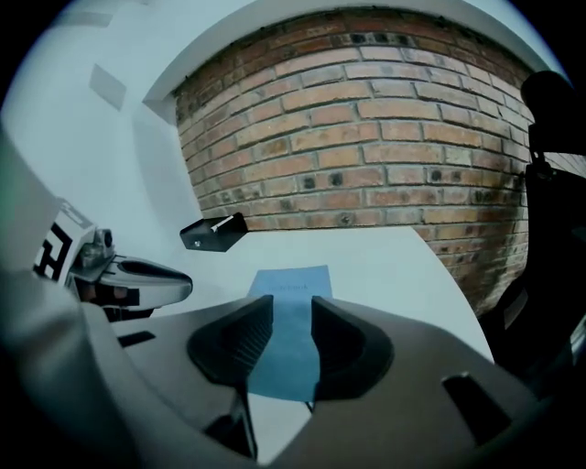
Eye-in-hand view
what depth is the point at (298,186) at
40 cm
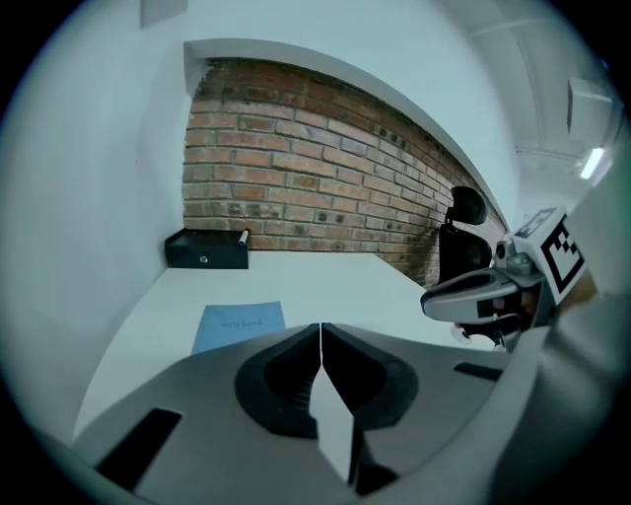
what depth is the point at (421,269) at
97 cm
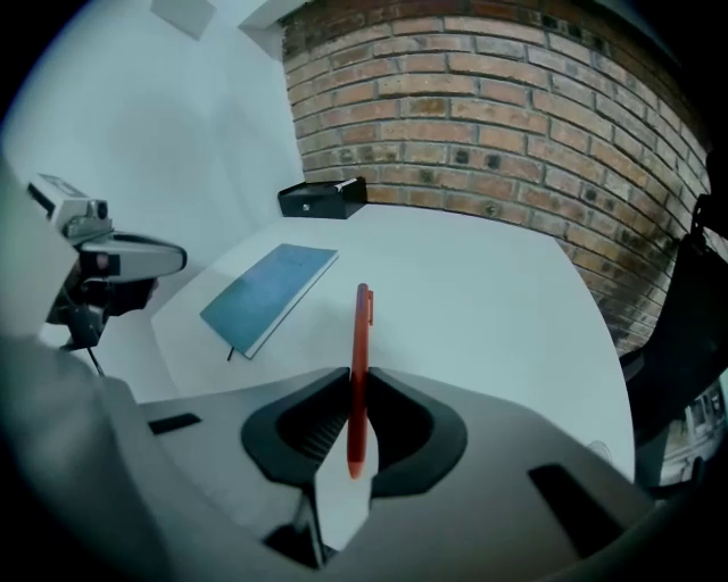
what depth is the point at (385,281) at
24 cm
